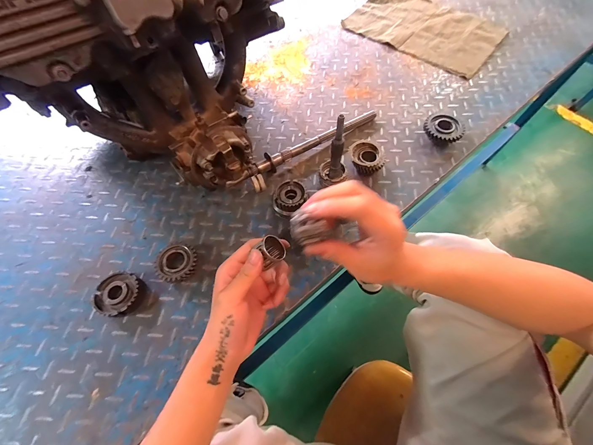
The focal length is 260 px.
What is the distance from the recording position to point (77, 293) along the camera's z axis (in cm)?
43.3

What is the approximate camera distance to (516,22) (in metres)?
0.726

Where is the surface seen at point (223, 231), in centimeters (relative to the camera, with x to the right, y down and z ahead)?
(-13.5, 1.7, 47.6)

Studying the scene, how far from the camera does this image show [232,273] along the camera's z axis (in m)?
0.283

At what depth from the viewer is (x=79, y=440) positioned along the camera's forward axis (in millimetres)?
341

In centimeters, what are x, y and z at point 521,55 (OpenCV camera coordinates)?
(56.4, -41.7, 65.1)

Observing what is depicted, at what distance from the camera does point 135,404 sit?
35.9cm

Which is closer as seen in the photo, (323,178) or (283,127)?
(323,178)

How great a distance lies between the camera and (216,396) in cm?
26.0

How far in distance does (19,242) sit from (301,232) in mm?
597

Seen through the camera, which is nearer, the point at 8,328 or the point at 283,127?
the point at 8,328

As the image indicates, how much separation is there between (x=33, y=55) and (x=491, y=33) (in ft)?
3.169

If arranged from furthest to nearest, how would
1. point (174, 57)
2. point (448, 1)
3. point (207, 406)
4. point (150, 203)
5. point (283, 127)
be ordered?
point (448, 1) > point (283, 127) > point (150, 203) > point (174, 57) > point (207, 406)

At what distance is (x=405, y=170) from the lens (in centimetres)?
53.1

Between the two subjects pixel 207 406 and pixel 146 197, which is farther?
pixel 146 197

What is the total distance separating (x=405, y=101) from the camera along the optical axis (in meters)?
0.625

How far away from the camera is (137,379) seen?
0.371 meters

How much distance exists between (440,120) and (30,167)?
2.905 ft

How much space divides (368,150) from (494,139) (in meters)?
0.977

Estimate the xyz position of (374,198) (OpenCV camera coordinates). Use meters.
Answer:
(0.067, -0.020, 0.223)

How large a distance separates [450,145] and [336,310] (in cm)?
73.8

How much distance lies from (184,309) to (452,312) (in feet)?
1.310

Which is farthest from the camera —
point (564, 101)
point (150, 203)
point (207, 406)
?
point (564, 101)
